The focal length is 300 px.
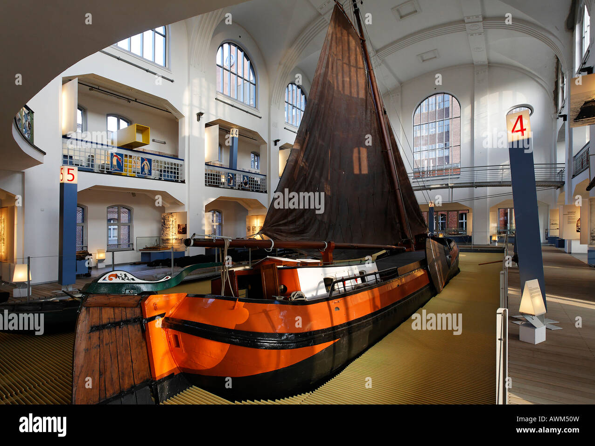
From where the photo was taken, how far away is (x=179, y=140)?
36.6 feet

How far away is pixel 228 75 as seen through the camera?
13150 mm

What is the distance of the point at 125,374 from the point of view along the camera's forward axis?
7.18 feet

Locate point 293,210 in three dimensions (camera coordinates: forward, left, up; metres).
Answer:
(4.27, 0.06, 0.17)

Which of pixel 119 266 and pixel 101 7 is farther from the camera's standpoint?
pixel 119 266

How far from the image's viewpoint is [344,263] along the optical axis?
405cm

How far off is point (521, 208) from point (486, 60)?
1714 cm

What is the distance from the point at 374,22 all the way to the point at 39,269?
50.8 feet

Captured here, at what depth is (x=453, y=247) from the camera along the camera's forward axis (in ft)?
28.6

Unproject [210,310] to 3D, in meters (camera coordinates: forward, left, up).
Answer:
(2.46, 0.70, -0.71)

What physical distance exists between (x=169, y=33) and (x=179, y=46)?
45cm

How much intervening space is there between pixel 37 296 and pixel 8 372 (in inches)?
89.4

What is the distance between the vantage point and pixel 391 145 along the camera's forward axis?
234 inches

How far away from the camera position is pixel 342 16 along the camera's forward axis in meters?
5.76

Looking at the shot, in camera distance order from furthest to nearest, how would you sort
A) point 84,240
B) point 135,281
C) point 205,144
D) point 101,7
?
point 205,144
point 84,240
point 135,281
point 101,7

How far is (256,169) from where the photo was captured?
17.2 metres

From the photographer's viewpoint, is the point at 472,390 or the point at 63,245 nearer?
the point at 472,390

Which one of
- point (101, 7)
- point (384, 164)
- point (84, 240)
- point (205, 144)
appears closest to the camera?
point (101, 7)

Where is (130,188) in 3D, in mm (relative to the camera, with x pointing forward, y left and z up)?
(9515, 5220, 1073)

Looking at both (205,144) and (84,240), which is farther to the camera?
(205,144)

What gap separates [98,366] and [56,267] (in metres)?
5.18

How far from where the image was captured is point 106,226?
10538 millimetres

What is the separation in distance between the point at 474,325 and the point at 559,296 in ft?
7.32
